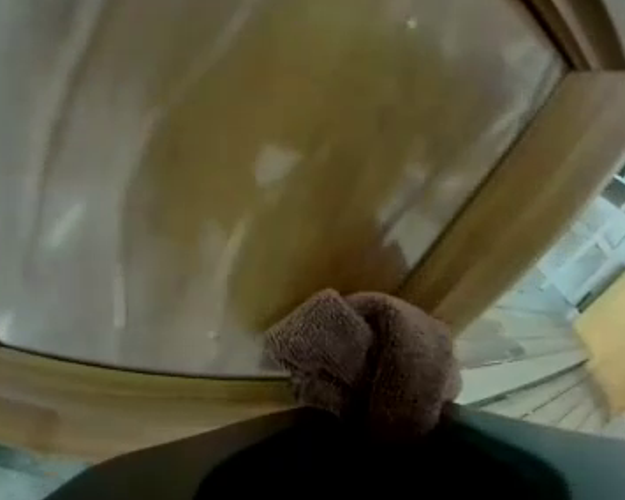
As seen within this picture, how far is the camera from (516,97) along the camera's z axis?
0.056 metres

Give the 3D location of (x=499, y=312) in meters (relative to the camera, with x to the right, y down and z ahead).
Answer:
(0.738, 0.247, 0.875)

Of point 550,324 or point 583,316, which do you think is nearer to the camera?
point 550,324

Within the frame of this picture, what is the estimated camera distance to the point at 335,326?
8.2cm

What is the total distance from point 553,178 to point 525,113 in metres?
0.027

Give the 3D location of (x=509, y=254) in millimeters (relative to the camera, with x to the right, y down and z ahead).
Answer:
(78, 1, 88)

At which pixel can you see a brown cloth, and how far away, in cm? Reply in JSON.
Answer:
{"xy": [365, 354], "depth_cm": 7.8}

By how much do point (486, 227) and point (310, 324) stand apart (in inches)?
2.73

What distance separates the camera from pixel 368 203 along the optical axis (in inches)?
2.97

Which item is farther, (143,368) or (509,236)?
(143,368)

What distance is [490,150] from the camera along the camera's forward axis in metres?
0.067

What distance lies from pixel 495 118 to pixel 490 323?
971 mm

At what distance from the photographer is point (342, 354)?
3.09 inches

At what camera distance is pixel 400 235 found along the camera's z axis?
84 mm

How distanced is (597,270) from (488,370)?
4.867ft

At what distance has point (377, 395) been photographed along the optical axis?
7.5 centimetres

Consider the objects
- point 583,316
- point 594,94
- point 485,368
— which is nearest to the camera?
point 594,94

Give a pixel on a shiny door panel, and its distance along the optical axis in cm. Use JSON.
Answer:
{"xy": [227, 106], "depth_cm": 5.5}

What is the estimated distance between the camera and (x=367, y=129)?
6.2 cm

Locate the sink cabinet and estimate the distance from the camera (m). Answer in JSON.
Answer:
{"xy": [578, 124], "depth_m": 0.055}
